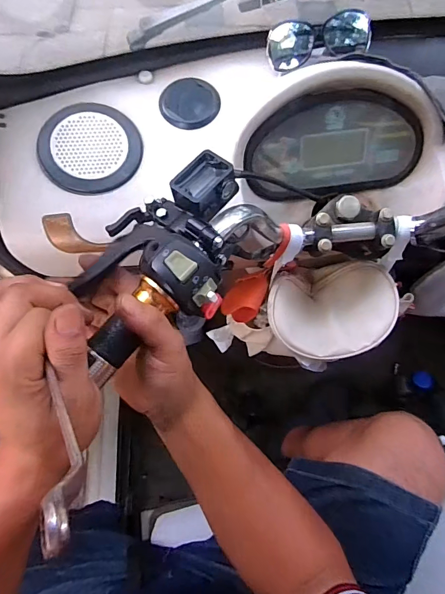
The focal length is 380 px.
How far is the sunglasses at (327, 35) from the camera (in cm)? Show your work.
Edge pixels: (266, 52), (371, 24)
Actual size ≈ 14.9 cm
Size in the image = √((371 − 266)² + (52 − 24)²) = 109 px
Depth = focal length × actual size ÷ size in the image = 380 × 14.9 ÷ 109 = 51.9 cm
